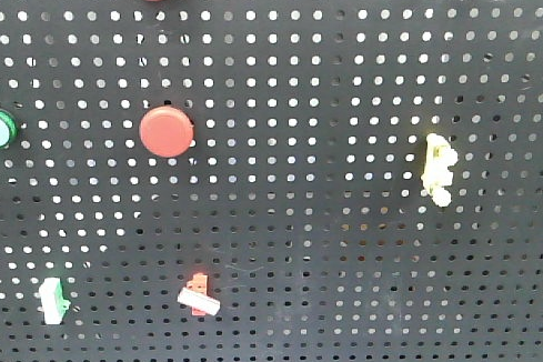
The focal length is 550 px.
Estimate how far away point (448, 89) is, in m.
0.416
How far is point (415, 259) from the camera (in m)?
0.478
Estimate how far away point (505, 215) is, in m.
0.465
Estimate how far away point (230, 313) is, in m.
0.500
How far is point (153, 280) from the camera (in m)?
0.480
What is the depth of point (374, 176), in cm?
44.2
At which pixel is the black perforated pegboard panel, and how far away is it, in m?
(147, 183), 0.439 m
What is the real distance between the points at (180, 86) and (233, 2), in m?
0.071
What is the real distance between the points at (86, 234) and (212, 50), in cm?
18.6
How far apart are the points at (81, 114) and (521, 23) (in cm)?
32.9
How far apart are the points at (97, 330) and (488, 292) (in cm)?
35.9
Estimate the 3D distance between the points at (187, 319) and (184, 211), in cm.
11.0
